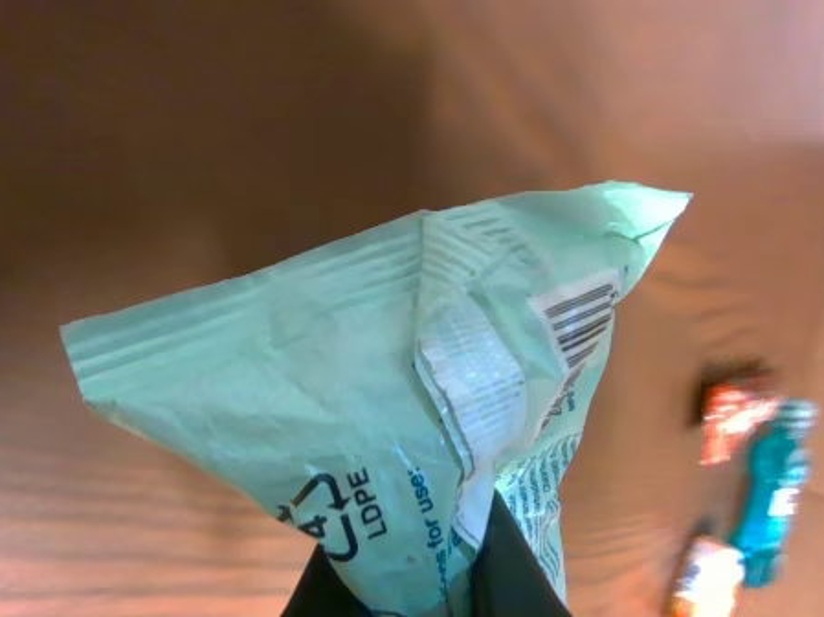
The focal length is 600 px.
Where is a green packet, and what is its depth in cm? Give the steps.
Position in the image: (367, 377)
Edge pixels: (364, 231), (471, 565)
Size in the image = sqrt((471 - 364)^2 + (565 - 231)^2) = 351 px
Physical size: about 4.3 cm
Distance from the camera = focal length * physical size / size in the image = 600 * 4.3 / 351 = 7.4 cm
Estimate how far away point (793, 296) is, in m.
0.537
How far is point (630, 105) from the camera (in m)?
0.269
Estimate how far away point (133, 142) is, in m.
0.128
